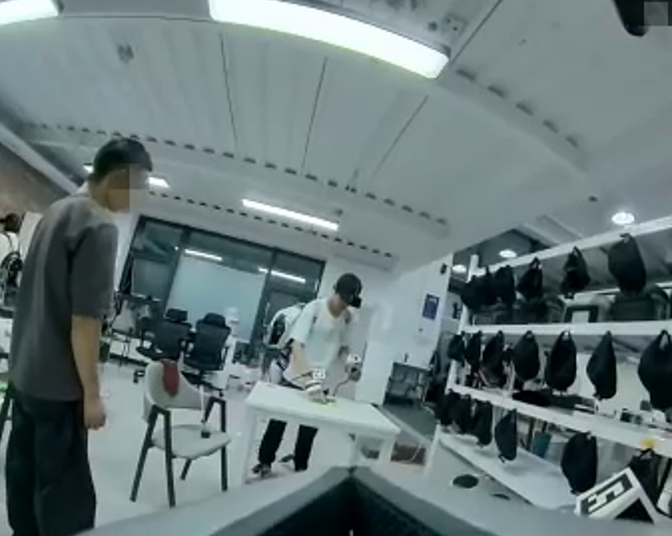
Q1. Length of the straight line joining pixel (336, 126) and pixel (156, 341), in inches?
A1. 143.5 in

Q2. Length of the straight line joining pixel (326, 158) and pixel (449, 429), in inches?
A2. 106.2 in

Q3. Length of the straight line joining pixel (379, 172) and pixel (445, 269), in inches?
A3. 107.5 in

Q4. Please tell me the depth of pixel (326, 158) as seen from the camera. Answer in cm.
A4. 302.8 cm

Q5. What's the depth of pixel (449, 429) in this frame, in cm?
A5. 187.8 cm

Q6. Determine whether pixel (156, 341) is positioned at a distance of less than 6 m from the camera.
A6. yes

